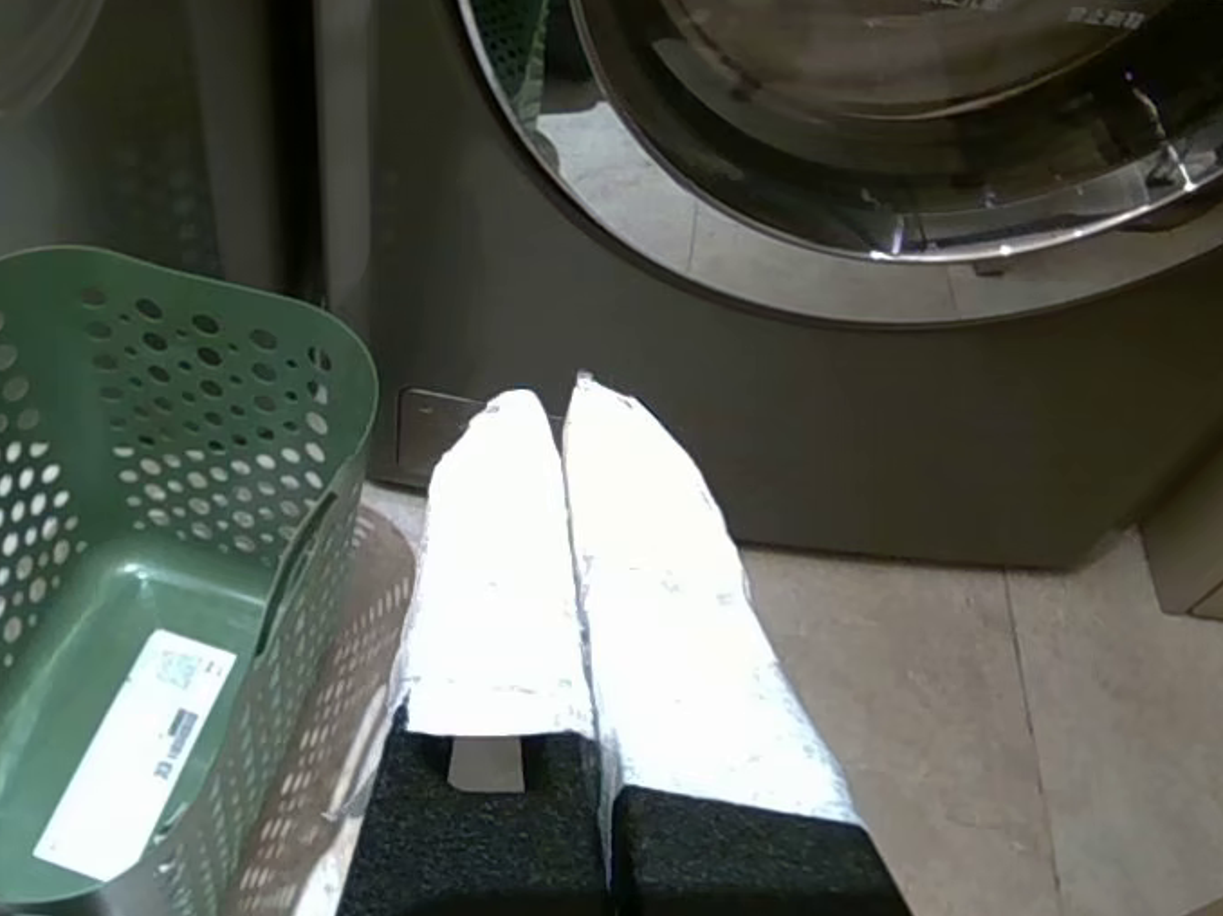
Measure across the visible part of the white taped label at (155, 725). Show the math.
Actual size ≈ 19.0 cm
Edges: (77, 871), (200, 643)
Size in pixels = √((200 − 77)² + (871 − 643)²) = 259 px
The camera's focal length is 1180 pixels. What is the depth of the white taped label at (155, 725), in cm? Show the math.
Distance = focal length × actual size ÷ size in pixels = 1180 × 19.0 ÷ 259 = 86.6 cm
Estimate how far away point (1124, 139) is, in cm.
64.5
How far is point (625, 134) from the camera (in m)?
0.671
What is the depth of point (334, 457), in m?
0.823
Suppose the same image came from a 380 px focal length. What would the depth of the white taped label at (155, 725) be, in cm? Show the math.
Distance = focal length × actual size ÷ size in pixels = 380 × 19.0 ÷ 259 = 27.9 cm
